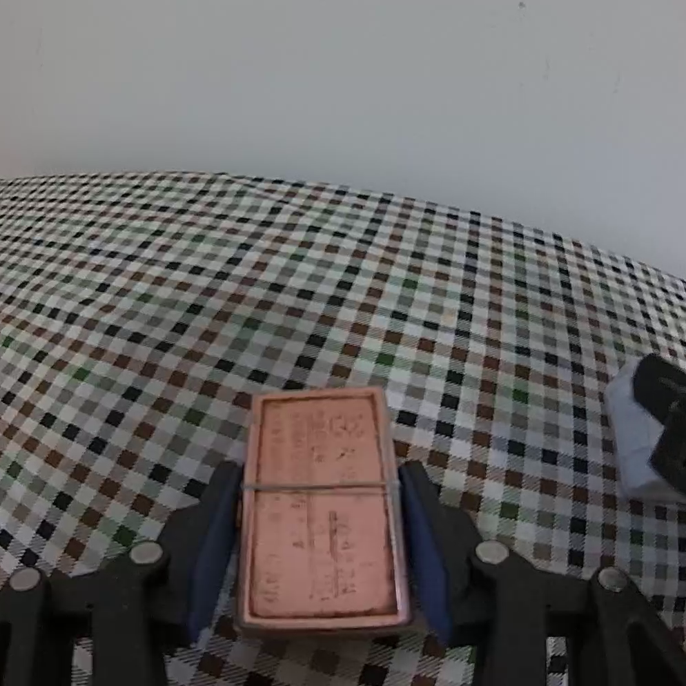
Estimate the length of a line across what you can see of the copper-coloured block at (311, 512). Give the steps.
Physical size ≈ 4.3 cm
Endpoints: (241, 515), (399, 509)
Apparent size = √((399 − 241)² + (515 − 509)²) = 158 px
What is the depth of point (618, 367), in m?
0.176
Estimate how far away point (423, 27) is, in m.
0.190
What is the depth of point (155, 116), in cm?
26.6
